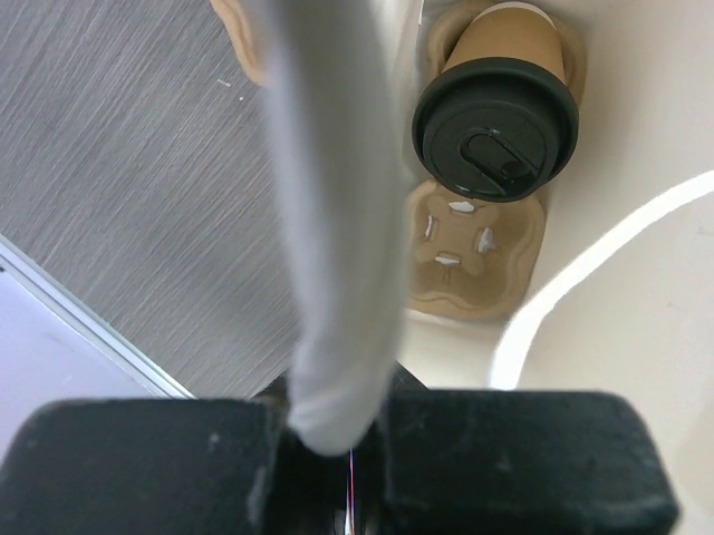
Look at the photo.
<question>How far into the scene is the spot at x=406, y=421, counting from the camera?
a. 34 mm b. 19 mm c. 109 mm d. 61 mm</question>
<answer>a.</answer>
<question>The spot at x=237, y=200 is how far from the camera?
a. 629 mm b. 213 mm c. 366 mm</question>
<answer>c.</answer>
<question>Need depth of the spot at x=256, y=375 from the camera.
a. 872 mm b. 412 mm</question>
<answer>b.</answer>
